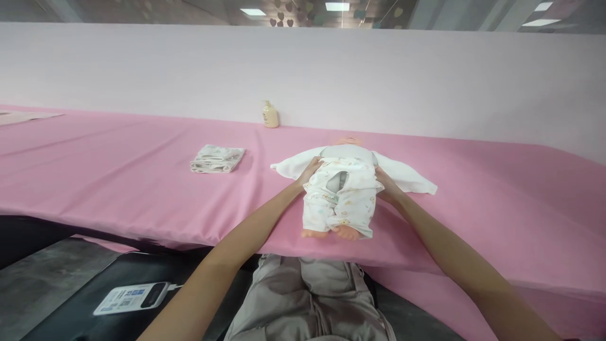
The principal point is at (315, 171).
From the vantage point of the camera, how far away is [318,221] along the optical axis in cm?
28.2

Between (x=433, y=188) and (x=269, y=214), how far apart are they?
457 millimetres

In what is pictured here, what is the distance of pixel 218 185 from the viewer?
0.431 metres

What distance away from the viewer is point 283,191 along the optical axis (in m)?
0.341

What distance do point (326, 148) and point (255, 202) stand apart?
30.7cm

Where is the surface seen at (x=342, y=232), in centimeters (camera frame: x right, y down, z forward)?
(4.3, 12.6, 23.1)

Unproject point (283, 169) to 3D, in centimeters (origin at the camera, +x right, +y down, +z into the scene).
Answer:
(-10.1, -0.7, 47.4)

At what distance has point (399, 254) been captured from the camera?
279 millimetres

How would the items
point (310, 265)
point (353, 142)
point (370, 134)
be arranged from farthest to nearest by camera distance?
point (370, 134)
point (353, 142)
point (310, 265)

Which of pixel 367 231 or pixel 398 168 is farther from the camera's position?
pixel 398 168

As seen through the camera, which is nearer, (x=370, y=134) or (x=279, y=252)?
(x=279, y=252)

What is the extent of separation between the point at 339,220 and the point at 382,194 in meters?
0.176

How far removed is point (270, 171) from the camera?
49.7 cm

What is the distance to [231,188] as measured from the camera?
422 mm

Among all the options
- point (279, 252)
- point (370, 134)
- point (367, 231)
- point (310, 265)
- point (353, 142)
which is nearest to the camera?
point (367, 231)

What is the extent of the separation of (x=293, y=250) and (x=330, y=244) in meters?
0.074

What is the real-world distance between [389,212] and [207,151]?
597mm

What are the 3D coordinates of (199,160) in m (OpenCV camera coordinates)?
(-0.363, -0.045, 0.466)

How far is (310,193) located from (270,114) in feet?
2.335

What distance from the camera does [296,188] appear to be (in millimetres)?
351

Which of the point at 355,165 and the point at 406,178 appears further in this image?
the point at 406,178

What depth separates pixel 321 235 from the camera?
27.7 cm

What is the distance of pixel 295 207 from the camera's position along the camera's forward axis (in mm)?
336
